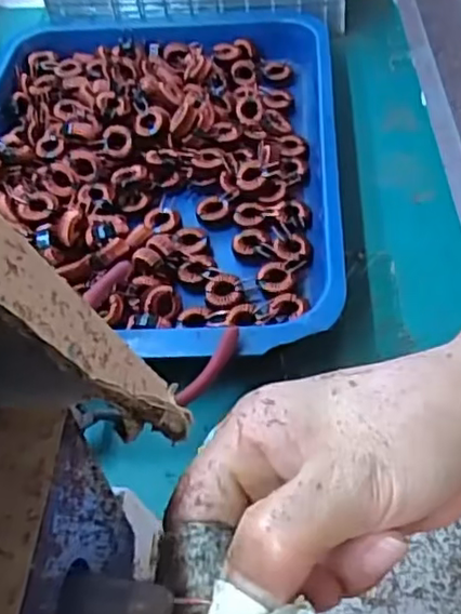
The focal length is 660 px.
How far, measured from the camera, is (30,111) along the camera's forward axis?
1.899 ft

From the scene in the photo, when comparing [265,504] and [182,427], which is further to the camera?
[182,427]

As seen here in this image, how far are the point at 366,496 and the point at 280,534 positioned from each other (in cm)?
2.9

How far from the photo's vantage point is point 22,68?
601 mm

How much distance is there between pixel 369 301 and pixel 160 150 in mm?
205

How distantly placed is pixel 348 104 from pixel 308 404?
1.380 feet

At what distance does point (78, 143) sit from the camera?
52.5 centimetres

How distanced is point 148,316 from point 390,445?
0.779 ft

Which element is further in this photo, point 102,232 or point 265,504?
point 102,232

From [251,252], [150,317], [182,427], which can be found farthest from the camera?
[251,252]

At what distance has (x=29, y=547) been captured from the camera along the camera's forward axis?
16.8cm

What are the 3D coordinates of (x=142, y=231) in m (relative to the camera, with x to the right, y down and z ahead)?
(-0.060, -0.052, 0.464)

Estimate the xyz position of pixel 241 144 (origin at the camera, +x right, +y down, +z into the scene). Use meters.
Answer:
(0.009, -0.130, 0.524)

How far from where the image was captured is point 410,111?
1.819 feet

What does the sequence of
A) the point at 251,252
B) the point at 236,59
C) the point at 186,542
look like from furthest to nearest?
the point at 236,59
the point at 251,252
the point at 186,542

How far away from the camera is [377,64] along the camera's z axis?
598 millimetres

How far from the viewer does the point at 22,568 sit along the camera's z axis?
16.5 centimetres

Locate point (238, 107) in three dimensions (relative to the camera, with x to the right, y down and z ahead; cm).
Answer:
(0.7, -16.8, 55.1)

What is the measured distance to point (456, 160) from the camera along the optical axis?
1.691 ft

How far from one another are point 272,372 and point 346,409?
0.195 metres

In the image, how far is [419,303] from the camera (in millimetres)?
426

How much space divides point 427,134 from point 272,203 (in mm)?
159

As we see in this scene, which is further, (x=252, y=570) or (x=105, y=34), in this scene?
(x=105, y=34)
